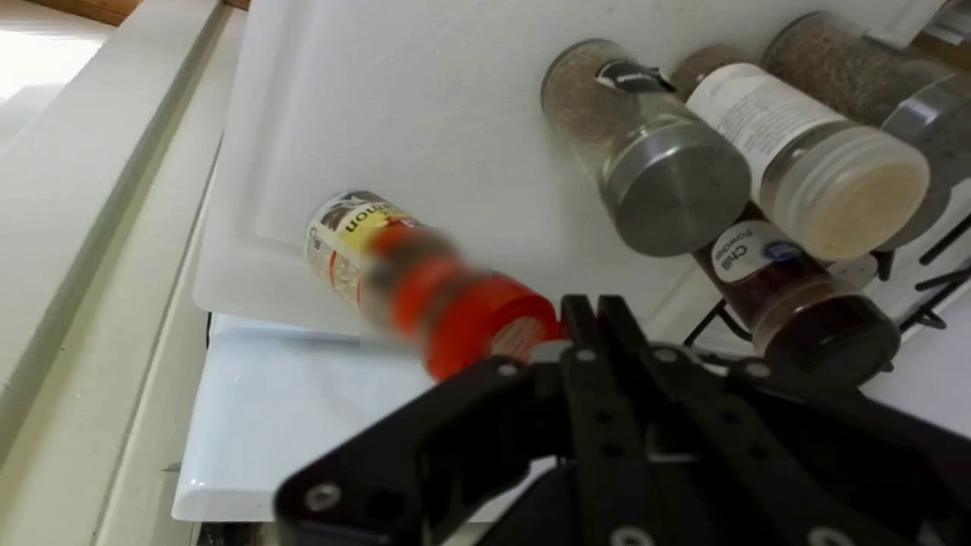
From the image, the width of the silver-capped jar located at (645, 152) is estimated at 39 millimeters.
Of the red container located at (485, 326) and the dark chili powder bottle located at (789, 296), the one with the larger depth is the dark chili powder bottle.
The silver-capped jar located at (645, 152) lies at roughly 169 millimeters from the camera.
